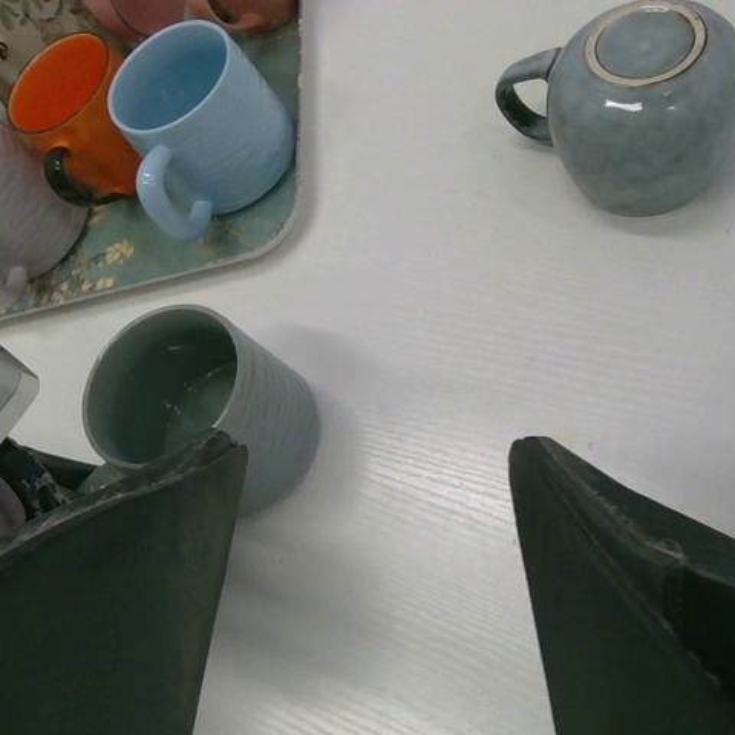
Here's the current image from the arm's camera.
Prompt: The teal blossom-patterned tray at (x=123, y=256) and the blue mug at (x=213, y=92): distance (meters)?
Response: 0.157

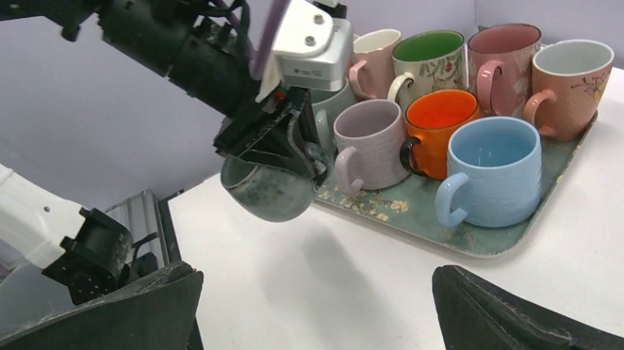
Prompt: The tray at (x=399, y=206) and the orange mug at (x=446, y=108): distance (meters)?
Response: 0.138

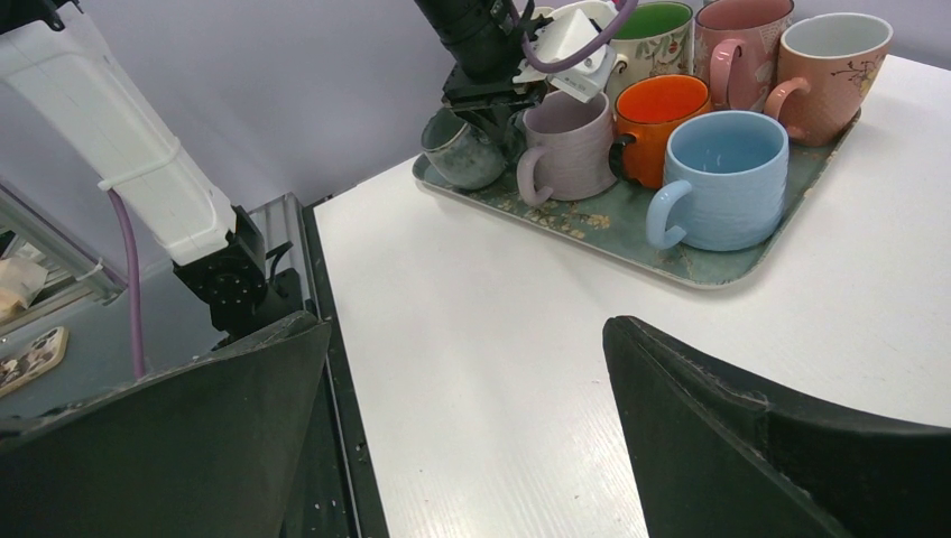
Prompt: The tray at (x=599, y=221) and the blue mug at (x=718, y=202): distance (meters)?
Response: 0.130

